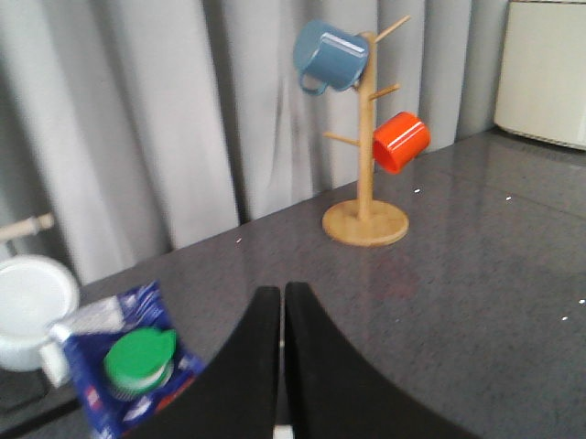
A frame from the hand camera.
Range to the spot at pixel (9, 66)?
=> 47.5 centimetres
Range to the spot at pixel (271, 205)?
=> 74.3 centimetres
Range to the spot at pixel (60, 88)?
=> 48.9 centimetres
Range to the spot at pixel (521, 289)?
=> 53.3 centimetres
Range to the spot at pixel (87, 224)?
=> 57.3 centimetres
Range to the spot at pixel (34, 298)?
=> 34.5 centimetres
